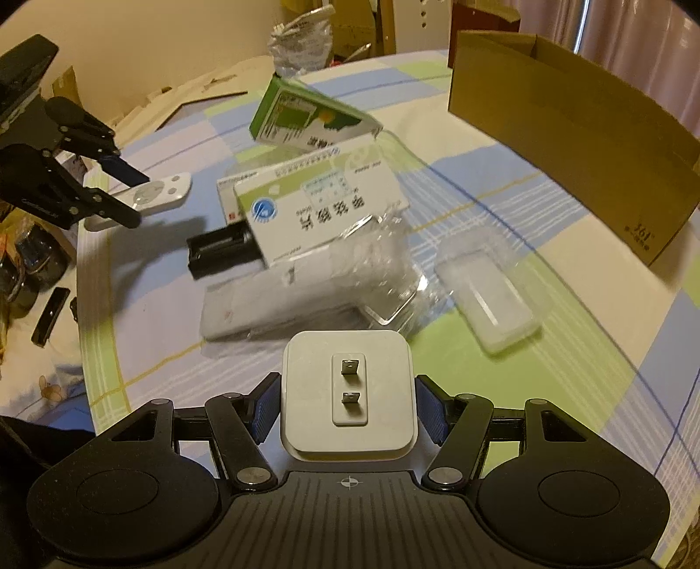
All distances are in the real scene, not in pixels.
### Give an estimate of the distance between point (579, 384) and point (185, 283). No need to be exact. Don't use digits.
thirty-two centimetres

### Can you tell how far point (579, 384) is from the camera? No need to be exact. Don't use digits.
nineteen centimetres

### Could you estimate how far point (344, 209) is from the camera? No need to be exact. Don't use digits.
twenty-four centimetres

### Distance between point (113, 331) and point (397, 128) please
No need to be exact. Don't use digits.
thirty-eight centimetres

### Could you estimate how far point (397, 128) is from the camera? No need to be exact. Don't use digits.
thirty-six centimetres

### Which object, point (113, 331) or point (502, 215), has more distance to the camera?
point (502, 215)

